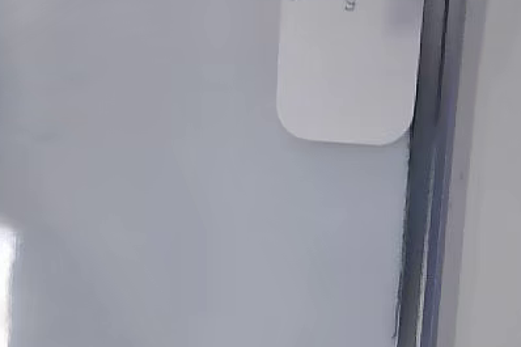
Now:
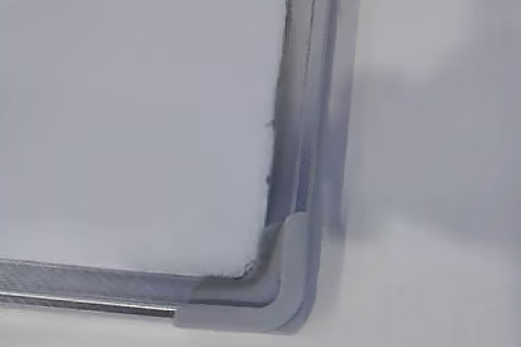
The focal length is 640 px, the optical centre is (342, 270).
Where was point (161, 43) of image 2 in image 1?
[300, 258]
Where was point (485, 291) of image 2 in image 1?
out of view
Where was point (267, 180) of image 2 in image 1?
out of view
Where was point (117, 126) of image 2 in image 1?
[268, 329]
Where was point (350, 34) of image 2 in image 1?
[457, 237]
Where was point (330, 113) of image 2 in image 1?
[441, 308]
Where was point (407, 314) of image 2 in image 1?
out of view
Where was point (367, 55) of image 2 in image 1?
[472, 256]
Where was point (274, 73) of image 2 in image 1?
[394, 285]
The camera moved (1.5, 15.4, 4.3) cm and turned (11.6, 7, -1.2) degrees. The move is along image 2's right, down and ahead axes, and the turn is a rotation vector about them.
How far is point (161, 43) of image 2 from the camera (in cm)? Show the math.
Same point in image 1: (300, 258)
Lens distortion: small
Corrected for the turn = (300, 258) rotated by (-11.6, -7, 1.2) degrees = (218, 388)
Disparity in y = 388 - 43 = 345 px
Pixels from centre = 388 - 270 = 118 px
Depth = (focal length · move down - pixels from centre · move ahead) / disparity = (640 · 15.4 - 118 · 4.3) / 345 = (9856 - 507.4) / 345 = 9348.6 / 345 = 27.1 cm
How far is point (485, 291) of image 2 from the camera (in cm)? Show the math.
Same point in image 1: out of view, so can't triangulate
Depth ≈ 26.7 cm
